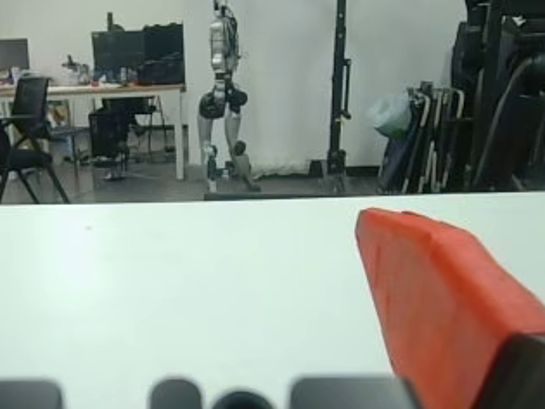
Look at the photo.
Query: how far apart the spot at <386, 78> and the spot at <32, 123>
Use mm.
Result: 1993
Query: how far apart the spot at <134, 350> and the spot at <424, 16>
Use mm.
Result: 3121
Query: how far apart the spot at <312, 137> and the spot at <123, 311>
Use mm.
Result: 3079
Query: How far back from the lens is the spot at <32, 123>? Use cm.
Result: 268.6
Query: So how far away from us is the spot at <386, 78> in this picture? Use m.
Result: 3.213
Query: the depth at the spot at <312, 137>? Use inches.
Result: 133.5
